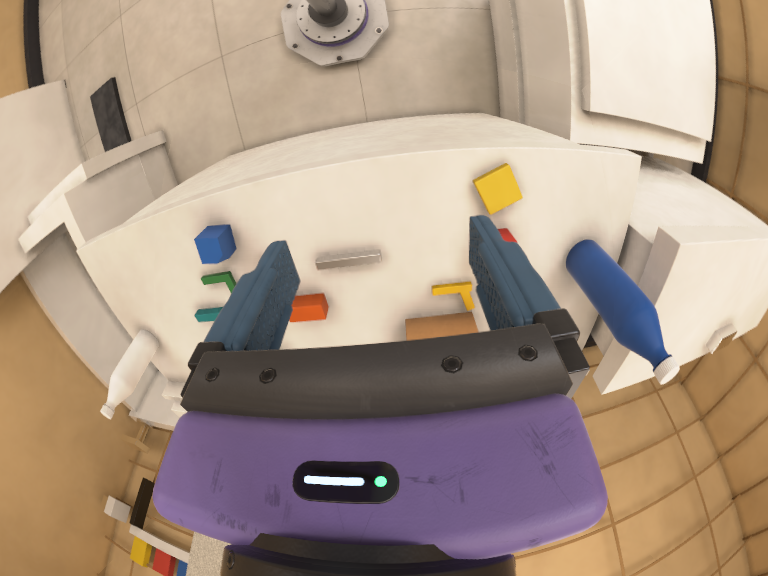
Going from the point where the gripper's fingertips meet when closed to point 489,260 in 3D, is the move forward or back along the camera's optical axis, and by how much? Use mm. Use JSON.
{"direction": "back", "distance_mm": 44}

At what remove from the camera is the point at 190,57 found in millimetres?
719

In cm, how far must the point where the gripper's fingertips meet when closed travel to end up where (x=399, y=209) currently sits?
21.9

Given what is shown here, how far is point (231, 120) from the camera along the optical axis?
0.91 metres

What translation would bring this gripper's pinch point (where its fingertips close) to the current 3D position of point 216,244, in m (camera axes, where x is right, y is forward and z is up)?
(-0.216, 0.185, 0.037)

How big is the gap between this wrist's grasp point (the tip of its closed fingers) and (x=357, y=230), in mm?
230

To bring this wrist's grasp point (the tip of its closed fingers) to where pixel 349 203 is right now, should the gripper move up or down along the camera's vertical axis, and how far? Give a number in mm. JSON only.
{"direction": "up", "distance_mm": 84}

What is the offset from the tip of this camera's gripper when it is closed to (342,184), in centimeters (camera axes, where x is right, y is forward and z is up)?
(-4.7, 18.3, 10.4)

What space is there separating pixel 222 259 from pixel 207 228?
0.175 feet

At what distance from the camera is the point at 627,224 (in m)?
0.35

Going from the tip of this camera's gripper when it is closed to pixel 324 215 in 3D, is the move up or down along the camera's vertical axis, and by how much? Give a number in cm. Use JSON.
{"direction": "up", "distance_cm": 7.2}

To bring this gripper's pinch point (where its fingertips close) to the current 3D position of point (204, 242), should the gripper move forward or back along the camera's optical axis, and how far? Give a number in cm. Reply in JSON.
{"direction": "forward", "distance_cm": 18.3}

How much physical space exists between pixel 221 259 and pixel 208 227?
55 millimetres

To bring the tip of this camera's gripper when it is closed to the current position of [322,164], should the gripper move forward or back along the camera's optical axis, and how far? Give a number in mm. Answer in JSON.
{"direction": "forward", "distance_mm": 176}

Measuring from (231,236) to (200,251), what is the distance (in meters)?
0.05

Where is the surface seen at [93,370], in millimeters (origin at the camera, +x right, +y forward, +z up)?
(-1711, 1067, -486)

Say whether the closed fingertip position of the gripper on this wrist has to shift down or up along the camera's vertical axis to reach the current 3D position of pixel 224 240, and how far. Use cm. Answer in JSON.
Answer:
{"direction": "up", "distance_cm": 4.4}

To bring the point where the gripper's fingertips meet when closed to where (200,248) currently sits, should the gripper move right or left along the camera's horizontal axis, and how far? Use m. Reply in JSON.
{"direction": "left", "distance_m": 0.245}

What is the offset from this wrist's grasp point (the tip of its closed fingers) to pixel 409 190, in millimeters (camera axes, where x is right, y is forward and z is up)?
(34, 188, 98)

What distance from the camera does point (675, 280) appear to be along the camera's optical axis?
268mm
